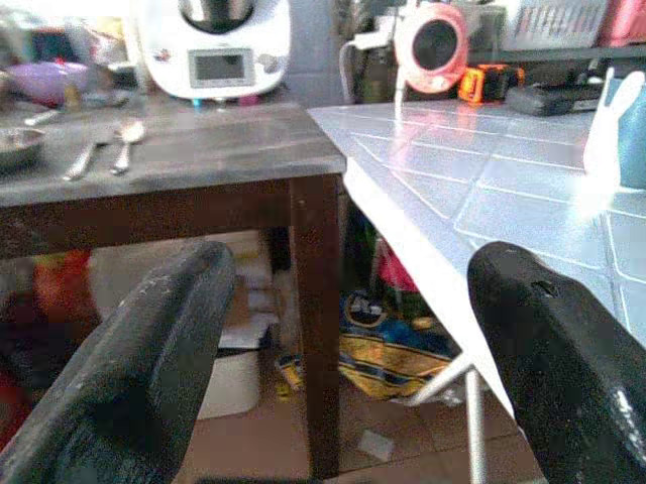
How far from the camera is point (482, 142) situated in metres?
0.534

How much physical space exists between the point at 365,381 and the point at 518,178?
611 millimetres

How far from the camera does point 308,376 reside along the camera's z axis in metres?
0.702

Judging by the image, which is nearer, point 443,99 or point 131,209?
point 131,209

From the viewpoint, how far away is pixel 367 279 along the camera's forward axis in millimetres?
1068

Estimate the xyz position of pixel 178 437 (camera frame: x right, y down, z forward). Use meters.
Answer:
(-0.025, 0.034, 0.070)

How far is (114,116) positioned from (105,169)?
31.1cm

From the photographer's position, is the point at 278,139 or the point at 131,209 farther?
the point at 278,139

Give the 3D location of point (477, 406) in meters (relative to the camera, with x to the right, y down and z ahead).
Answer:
(0.261, 0.288, 0.705)

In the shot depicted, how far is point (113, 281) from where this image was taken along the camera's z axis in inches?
37.80

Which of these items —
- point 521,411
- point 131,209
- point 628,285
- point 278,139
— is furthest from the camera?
point 278,139

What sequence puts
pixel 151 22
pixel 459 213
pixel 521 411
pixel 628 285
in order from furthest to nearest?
1. pixel 151 22
2. pixel 459 213
3. pixel 628 285
4. pixel 521 411

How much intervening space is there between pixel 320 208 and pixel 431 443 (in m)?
0.688

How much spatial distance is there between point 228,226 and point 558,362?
0.490 m

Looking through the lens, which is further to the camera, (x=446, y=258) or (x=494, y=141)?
(x=494, y=141)

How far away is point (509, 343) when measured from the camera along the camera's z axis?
3.21 inches

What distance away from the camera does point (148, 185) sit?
45.0cm

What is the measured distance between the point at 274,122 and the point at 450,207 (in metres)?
0.392

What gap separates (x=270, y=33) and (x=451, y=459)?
0.970 metres

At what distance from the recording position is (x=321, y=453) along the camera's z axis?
2.714 feet

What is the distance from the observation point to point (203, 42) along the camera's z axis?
78.4cm

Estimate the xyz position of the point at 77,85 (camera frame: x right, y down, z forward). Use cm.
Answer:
(-50.5, -31.5, 82.5)

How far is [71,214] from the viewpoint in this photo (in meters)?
0.473
